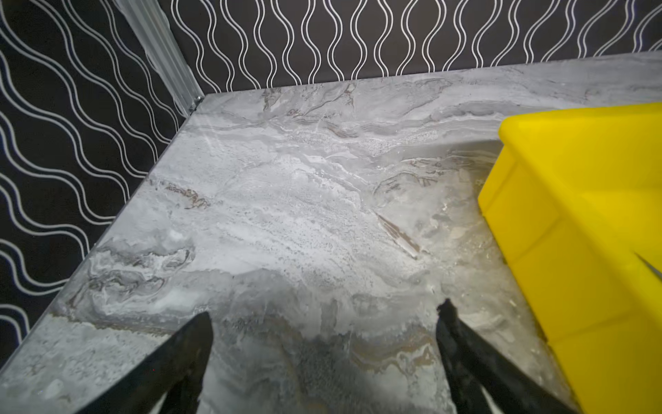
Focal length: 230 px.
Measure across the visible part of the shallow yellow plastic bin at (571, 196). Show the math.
Physical size ≈ 16.2 cm
Opposite edges: (570, 109), (570, 384)
Size in the image = 384 − 109 = 275 px
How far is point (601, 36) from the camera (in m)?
0.367
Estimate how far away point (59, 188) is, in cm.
26.8
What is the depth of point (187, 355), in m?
0.080
